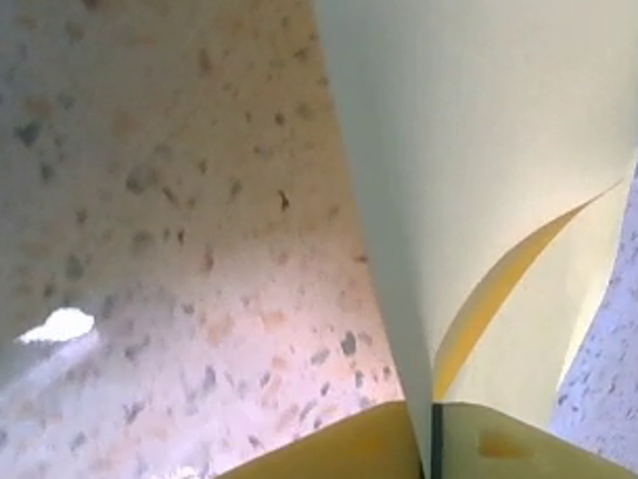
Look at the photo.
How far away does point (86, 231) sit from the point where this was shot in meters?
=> 0.091
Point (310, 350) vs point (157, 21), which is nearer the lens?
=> point (157, 21)
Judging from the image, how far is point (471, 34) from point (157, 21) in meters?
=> 0.048
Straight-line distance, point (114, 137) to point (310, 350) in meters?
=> 0.052
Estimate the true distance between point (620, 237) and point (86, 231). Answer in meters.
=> 0.135
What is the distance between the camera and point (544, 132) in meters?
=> 0.138
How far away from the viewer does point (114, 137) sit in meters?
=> 0.087
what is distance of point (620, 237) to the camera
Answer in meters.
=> 0.186
